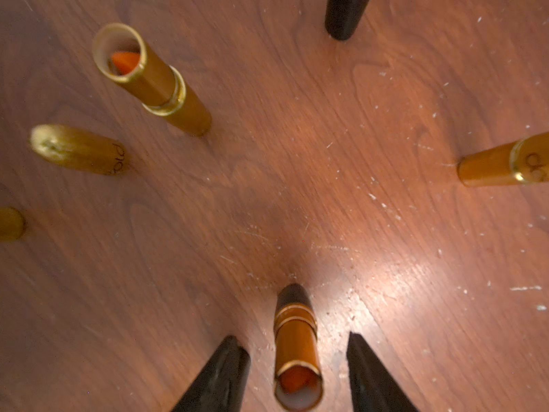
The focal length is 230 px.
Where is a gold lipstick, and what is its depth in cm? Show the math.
Pixel: (154, 82)
Edge pixels: (136, 97), (168, 65)
Size in pixels = √((168 − 136)² + (97 − 65)²) = 45 px
Real size ≈ 1.6 cm
Distance from the camera = focal length × real size ÷ size in pixels = 230 × 1.6 ÷ 45 = 8.2 cm
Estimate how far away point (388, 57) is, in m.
0.132
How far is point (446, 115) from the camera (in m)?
0.134
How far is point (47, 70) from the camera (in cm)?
12.9
